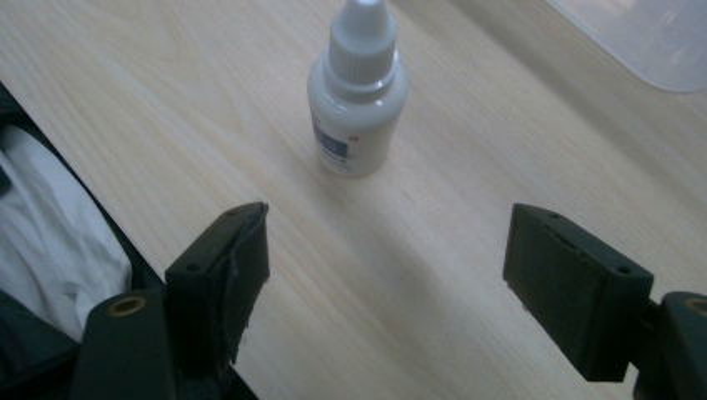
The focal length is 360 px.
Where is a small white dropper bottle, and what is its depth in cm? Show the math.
Location: (359, 100)
Endpoints: (307, 88), (406, 88)
Span in pixels = 406 - 307 = 99 px
Real span ≈ 2.9 cm
Distance from the camera = focal length × real span / span in pixels = 360 × 2.9 / 99 = 10.5 cm
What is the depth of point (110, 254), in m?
0.213
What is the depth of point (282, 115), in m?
0.159
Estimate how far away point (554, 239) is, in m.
0.079
